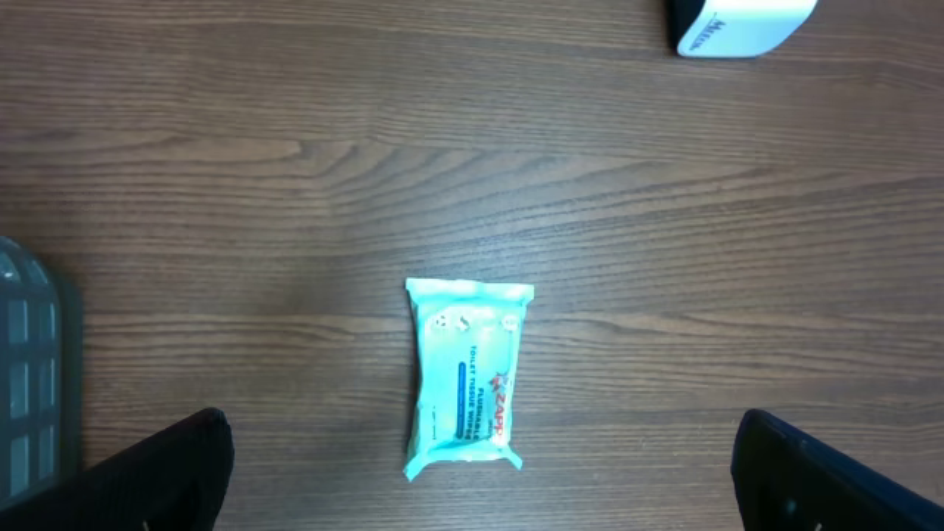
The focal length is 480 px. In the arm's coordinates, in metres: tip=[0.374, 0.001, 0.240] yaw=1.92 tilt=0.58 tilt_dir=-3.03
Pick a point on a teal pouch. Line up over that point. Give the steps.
Teal pouch: at (466, 311)
Where the gripper would land: (420, 354)
Offset right in the picture ~ 0.031 m
Offset up in the picture ~ 0.028 m
Picture right, in the arm's axes = (cos(yaw), sin(yaw)) = (cos(1.92), sin(1.92)) = (-0.342, 0.940)
Picture up, in the arm's axes = (-sin(yaw), cos(yaw)) = (-0.940, -0.342)
Move = offset right * picture right + offset up * picture up = 0.031 * (-0.342, 0.940) + 0.028 * (-0.940, -0.342) = (-0.037, 0.020) m
Goal = tip + move = (0.374, 0.001) + (-0.037, 0.020) = (0.337, 0.021) m
Distance to move = sqrt((-0.037)**2 + 0.020**2) = 0.042 m
Lined up before moving (within 0.02 m)? 0.042 >= 0.02, so no
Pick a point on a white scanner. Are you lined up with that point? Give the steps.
White scanner: at (726, 28)
Where the gripper would land: (420, 354)
Offset right in the picture ~ 0.222 m
Offset up in the picture ~ 0.241 m
Picture right, in the arm's axes = (cos(yaw), sin(yaw)) = (cos(1.92), sin(1.92)) = (-0.342, 0.940)
Picture up, in the arm's axes = (-sin(yaw), cos(yaw)) = (-0.940, -0.342)
Move = offset right * picture right + offset up * picture up = 0.222 * (-0.342, 0.940) + 0.241 * (-0.940, -0.342) = (-0.302, 0.126) m
Goal = tip + move = (0.374, 0.001) + (-0.302, 0.126) = (0.072, 0.127) m
Distance to move = sqrt((-0.302)**2 + 0.126**2) = 0.327 m
Lined up (within 0.02 m)? 0.327 >= 0.02, so no
